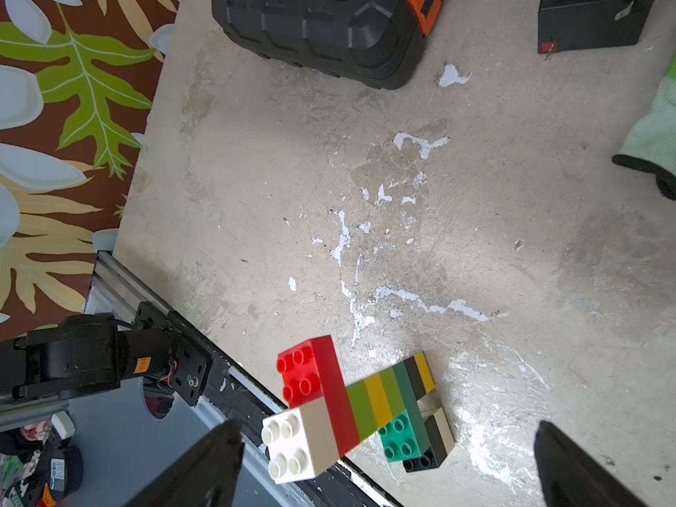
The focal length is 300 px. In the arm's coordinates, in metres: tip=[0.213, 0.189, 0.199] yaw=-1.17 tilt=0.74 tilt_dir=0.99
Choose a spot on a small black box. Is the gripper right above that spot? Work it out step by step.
Small black box: at (579, 25)
Spot straight below the gripper: (483, 357)
Offset right in the image ~ 0.083 m
Offset up in the image ~ 0.235 m
Image right, in the arm's axes = (cos(yaw), sin(yaw)) = (cos(-1.17), sin(-1.17)) = (0.390, -0.921)
Image up, in the arm's axes = (-sin(yaw), cos(yaw)) = (0.921, 0.390)
Move = offset right * image right + offset up * image up = 0.083 * (0.390, -0.921) + 0.235 * (0.921, 0.390) = (0.249, 0.015) m
Goal = tip + move = (0.213, 0.189) + (0.249, 0.015) = (0.462, 0.204) m
Length of the move = sqrt(0.249**2 + 0.015**2) = 0.249 m
Lined up (within 0.02 m)? 0.249 >= 0.02, so no
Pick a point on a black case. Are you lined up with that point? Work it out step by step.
Black case: at (361, 40)
Spot straight below the gripper: (483, 357)
Offset right in the image ~ -0.079 m
Offset up in the image ~ 0.254 m
Image right, in the arm's axes = (cos(yaw), sin(yaw)) = (cos(-1.17), sin(-1.17)) = (0.390, -0.921)
Image up, in the arm's axes = (-sin(yaw), cos(yaw)) = (0.921, 0.390)
Move = offset right * image right + offset up * image up = -0.079 * (0.390, -0.921) + 0.254 * (0.921, 0.390) = (0.203, 0.172) m
Goal = tip + move = (0.213, 0.189) + (0.203, 0.172) = (0.416, 0.361) m
Length of the move = sqrt(0.203**2 + 0.172**2) = 0.266 m
Lined up (within 0.02 m)? 0.266 >= 0.02, so no
